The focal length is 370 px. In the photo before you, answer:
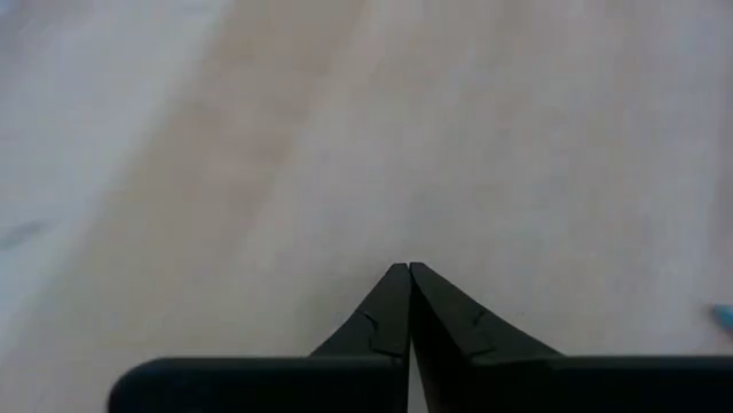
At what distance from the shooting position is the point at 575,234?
0.109 metres

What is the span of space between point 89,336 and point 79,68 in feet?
0.278

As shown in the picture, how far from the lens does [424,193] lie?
0.365ft

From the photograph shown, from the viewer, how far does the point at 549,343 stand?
0.333 ft

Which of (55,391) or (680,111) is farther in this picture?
(680,111)

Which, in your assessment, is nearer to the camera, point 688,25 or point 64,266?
point 64,266

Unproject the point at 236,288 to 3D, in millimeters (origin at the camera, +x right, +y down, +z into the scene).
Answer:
(-37, 22, 104)

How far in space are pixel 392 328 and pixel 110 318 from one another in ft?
0.273

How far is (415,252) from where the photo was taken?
10.7 cm

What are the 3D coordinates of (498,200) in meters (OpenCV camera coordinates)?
(0.039, -0.003, 0.111)

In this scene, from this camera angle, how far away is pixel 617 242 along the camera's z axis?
0.356 feet

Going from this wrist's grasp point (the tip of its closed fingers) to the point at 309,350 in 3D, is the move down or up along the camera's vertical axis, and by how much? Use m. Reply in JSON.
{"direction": "down", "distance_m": 0.019}

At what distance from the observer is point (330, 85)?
0.119 meters

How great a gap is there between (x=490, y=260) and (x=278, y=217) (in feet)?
0.206

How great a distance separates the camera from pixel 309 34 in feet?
0.406

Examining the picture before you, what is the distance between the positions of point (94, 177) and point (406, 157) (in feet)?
0.309

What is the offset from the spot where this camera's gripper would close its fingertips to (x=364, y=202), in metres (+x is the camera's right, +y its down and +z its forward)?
(-0.012, -0.021, 0.001)

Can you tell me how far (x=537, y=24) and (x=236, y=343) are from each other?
0.457 feet

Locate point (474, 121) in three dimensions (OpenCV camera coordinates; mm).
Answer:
(33, -28, 117)

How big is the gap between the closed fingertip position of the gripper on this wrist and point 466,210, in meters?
0.027

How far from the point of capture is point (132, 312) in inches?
4.00

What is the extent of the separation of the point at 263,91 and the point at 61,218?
0.070 m

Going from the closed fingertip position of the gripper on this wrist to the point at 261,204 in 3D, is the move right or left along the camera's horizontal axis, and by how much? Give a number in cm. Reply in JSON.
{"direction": "left", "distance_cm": 4.2}

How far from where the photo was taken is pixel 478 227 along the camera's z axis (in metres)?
0.109
